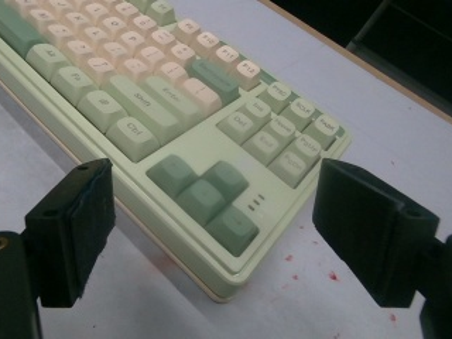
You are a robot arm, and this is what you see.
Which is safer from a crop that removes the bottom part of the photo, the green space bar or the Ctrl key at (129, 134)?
the green space bar
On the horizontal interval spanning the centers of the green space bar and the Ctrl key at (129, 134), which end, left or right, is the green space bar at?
left
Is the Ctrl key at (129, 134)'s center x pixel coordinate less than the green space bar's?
no
